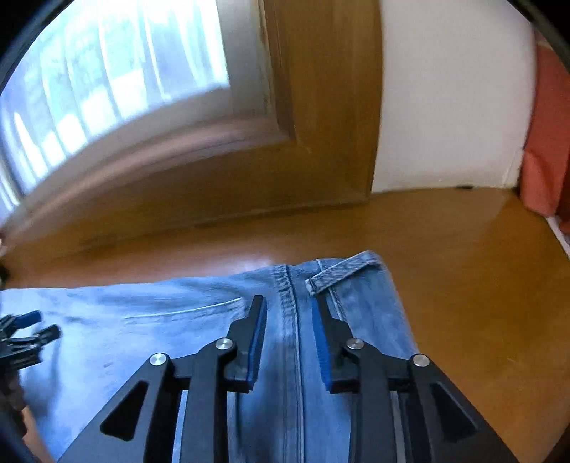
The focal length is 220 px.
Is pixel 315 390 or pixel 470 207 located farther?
pixel 470 207

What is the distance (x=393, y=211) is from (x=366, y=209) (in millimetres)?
29

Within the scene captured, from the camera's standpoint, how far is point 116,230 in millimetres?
228

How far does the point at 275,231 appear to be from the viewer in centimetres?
20.5

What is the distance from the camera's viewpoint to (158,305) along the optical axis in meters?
0.162

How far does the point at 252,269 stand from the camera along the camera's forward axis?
0.180m

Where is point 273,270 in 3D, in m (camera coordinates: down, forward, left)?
(0.021, 0.168, 0.009)

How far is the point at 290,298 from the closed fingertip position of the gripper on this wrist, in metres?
0.023

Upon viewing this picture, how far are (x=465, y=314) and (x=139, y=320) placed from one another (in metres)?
0.272

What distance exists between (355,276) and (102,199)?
0.298 metres

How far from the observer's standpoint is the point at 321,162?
18.4 centimetres

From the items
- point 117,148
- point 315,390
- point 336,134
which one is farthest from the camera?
point 117,148

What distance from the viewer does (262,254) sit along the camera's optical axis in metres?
0.189

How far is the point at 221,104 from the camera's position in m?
0.230

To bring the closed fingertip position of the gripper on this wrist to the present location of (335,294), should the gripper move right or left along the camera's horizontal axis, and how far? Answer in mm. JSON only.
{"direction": "right", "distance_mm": 34}

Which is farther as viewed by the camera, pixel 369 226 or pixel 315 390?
pixel 369 226

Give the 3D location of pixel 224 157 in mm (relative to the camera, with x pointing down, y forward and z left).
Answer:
(-78, 184, 56)

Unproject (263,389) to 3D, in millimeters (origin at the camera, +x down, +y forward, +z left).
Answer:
(90, 112, 13)

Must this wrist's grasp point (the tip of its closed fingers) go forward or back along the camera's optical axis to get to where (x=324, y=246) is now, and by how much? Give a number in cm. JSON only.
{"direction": "forward", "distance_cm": 5.6}

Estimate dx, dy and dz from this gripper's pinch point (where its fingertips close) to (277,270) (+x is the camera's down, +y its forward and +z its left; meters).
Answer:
(-0.015, 0.038, 0.008)

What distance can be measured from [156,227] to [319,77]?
0.765ft

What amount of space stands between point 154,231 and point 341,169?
223mm

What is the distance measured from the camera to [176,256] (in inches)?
7.89

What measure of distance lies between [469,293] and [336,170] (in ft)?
0.532

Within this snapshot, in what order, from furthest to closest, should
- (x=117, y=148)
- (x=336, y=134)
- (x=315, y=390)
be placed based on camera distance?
(x=117, y=148)
(x=336, y=134)
(x=315, y=390)

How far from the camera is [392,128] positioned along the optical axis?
0.556 ft

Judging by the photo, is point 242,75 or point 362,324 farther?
point 242,75
